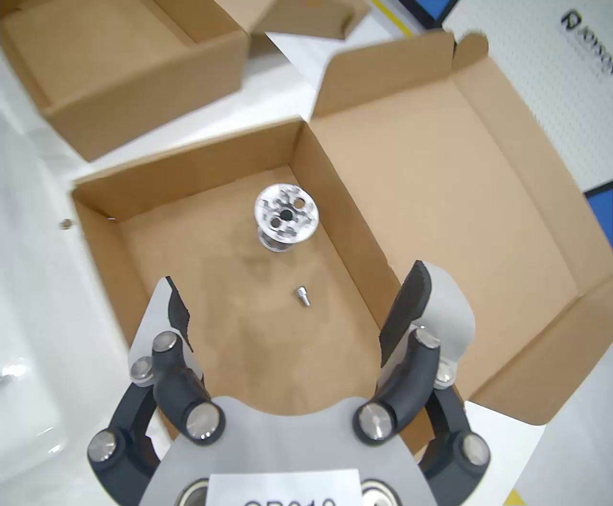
Checking the cardboard box at x=230, y=268 against the hub at x=286, y=217, the one with less depth is the hub.
The camera is separated from the small bolt at x=301, y=295 by 10 inches.
The distance separating the spot at pixel x=492, y=140 and the cardboard box at x=230, y=268 is roughly 13 inches.
The scene depth at the spot at pixel x=529, y=270 is 9 inches.
The estimated distance from the hub at x=286, y=217 to the small bolt at x=301, y=295 is 4 inches.
The scene depth at the spot at pixel x=60, y=459 is 7 inches.
The 3D distance between the spot at pixel x=60, y=459 and the spot at pixel x=507, y=325 comes to 17 inches.
The spot at pixel x=507, y=325 has a depth from the camera of 8 inches.
